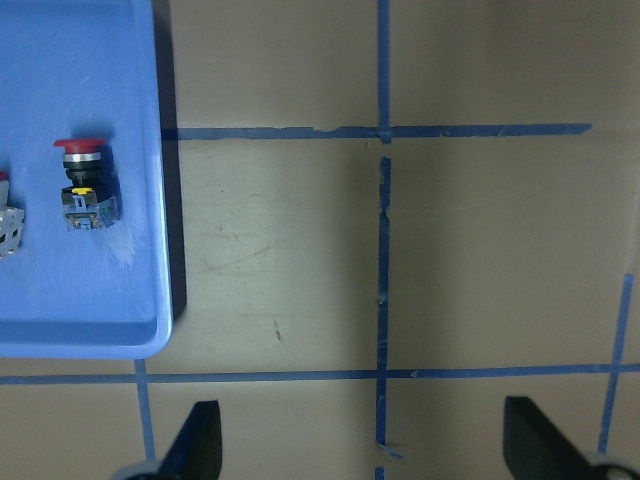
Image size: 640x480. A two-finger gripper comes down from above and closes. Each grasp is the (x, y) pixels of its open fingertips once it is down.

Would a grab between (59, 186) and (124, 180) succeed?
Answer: Yes

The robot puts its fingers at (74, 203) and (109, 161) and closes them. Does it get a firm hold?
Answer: No

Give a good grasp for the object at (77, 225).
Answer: [[62, 184], [120, 180]]

